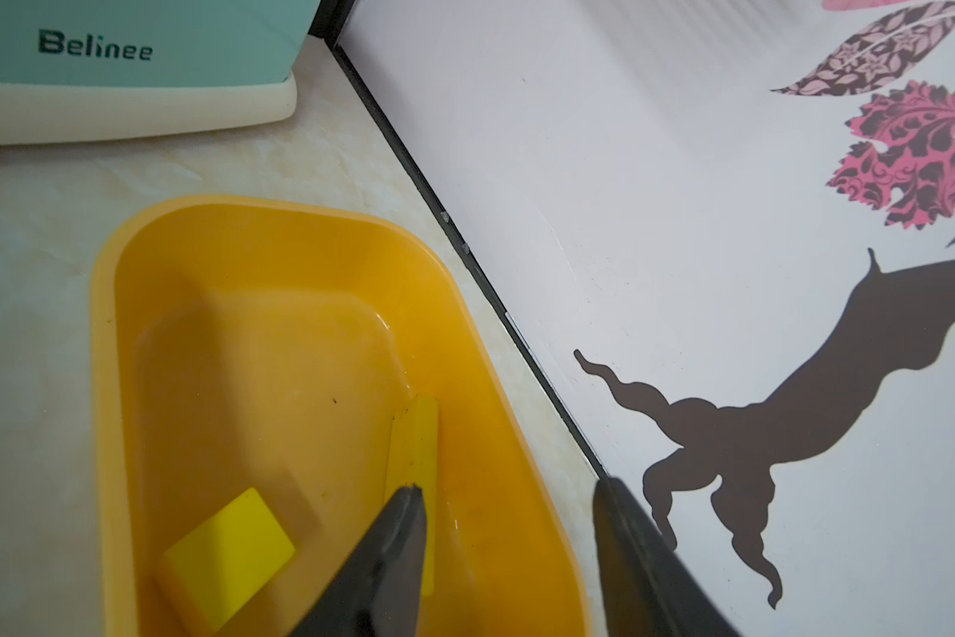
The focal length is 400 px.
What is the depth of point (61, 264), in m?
0.18
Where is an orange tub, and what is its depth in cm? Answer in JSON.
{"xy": [275, 317], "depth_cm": 23.0}
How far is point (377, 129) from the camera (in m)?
0.42
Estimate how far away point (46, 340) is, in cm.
16.4
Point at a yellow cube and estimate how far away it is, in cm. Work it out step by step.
Pixel: (232, 553)
Endpoints: (197, 527), (250, 598)
Span in pixels = √((250 - 197)² + (598 - 527)²) = 89 px
Physical span ≈ 3.0 cm
Depth = focal length × physical span / span in pixels = 400 × 3.0 / 89 = 13.5 cm
